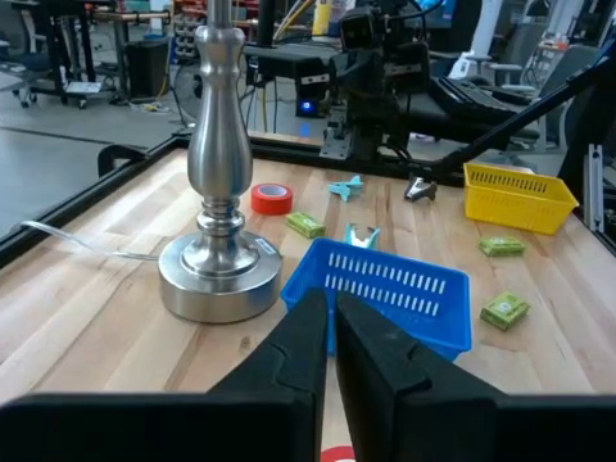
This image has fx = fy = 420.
[request] How far is the blue bin at pixel <415, 290> from the end effector fingertips?
A. 0.10 m B. 0.33 m C. 0.18 m
[reply] B
